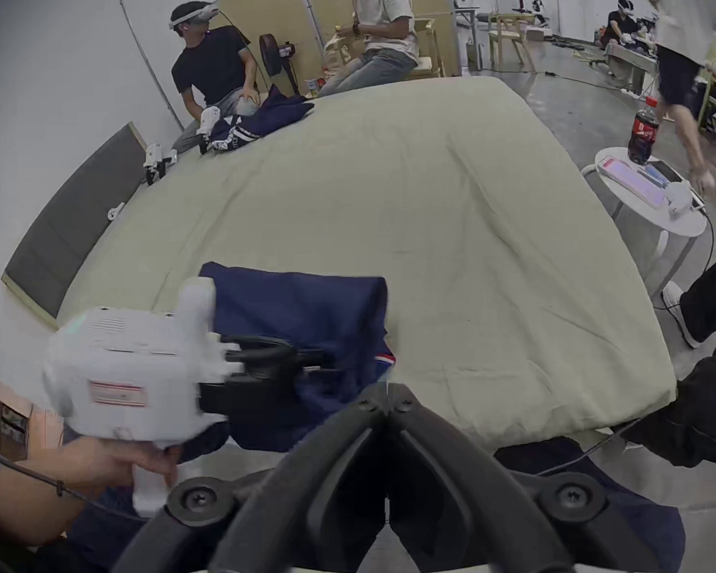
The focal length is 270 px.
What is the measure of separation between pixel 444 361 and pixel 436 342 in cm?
2.4

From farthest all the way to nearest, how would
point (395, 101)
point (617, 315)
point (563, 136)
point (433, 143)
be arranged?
point (563, 136)
point (395, 101)
point (433, 143)
point (617, 315)

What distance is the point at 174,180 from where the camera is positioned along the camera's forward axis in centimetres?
98.1

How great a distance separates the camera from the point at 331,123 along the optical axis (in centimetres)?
73.9

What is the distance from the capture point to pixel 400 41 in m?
0.99

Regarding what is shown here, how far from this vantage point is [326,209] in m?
0.47

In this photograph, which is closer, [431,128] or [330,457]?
[330,457]

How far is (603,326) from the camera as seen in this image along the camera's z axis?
0.22 meters

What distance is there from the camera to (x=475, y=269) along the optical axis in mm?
317

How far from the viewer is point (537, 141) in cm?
43.7

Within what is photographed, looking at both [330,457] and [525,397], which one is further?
[525,397]

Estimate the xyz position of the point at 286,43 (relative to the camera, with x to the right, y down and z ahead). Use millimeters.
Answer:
(-584, -1763, 1426)

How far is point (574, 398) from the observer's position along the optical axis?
199 mm

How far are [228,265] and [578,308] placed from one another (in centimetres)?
54.3

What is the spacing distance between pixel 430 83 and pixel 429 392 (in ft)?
3.42

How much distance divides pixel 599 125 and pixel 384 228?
2.09 meters

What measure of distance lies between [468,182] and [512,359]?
0.30m

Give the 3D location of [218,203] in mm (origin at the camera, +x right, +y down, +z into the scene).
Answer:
(-370, -212, 637)

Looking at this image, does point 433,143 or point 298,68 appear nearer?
point 433,143

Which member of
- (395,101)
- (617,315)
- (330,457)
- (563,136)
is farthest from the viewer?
(563,136)

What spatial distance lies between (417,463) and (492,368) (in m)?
0.22

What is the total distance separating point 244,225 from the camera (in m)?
0.53

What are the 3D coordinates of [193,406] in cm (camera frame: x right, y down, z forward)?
(-11.5, 8.3, 15.7)
